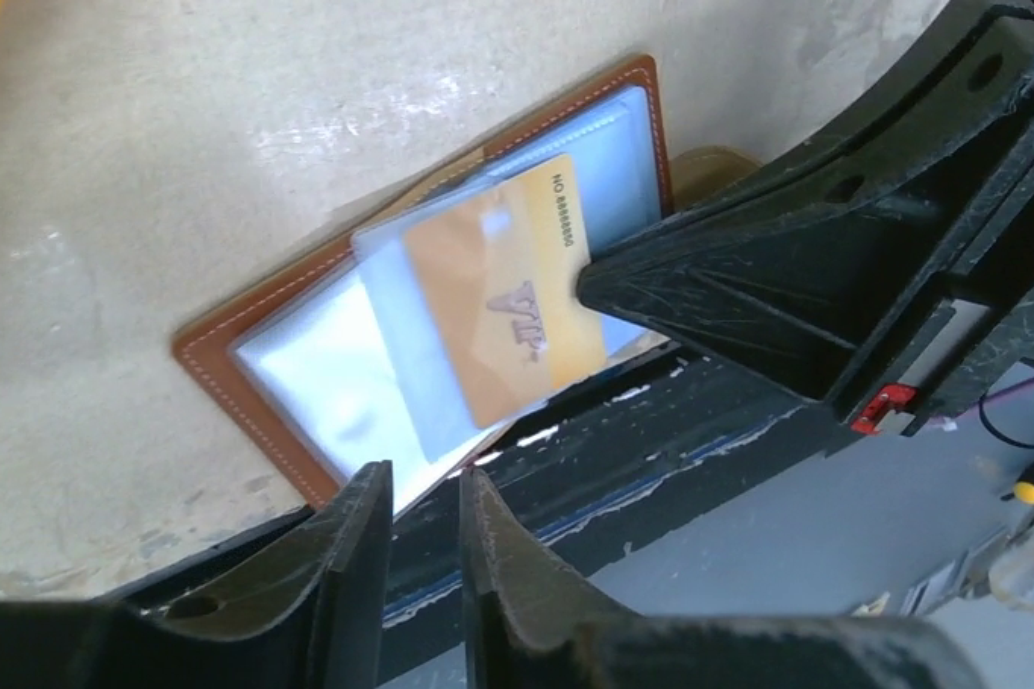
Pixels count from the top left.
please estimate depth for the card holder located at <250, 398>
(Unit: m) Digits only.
0.191

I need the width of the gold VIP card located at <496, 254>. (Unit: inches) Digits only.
2.0

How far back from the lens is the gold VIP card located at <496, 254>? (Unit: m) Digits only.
0.193

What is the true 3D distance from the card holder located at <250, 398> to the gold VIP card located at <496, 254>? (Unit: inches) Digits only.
3.3

